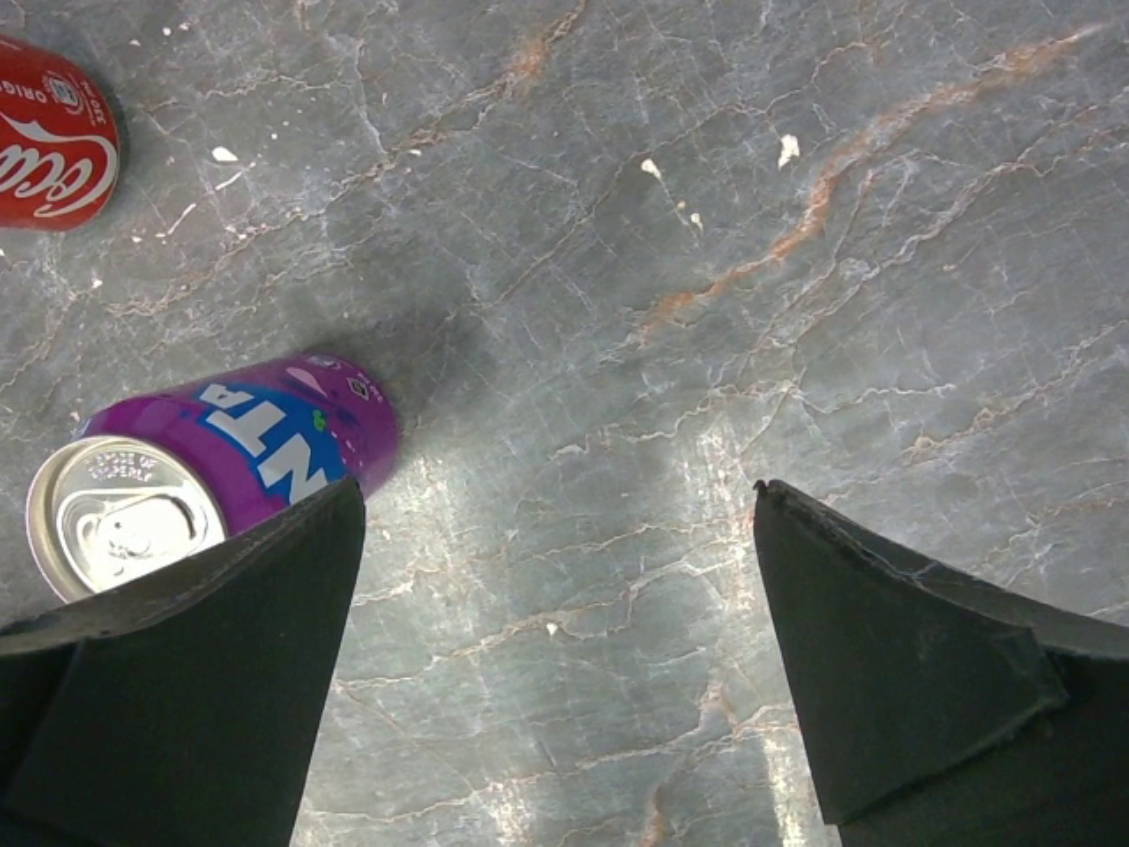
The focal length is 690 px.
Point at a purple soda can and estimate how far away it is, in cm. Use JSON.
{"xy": [170, 472], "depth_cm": 16.5}
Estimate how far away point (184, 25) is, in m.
0.25
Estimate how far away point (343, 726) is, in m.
0.31
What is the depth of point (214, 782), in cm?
8.9
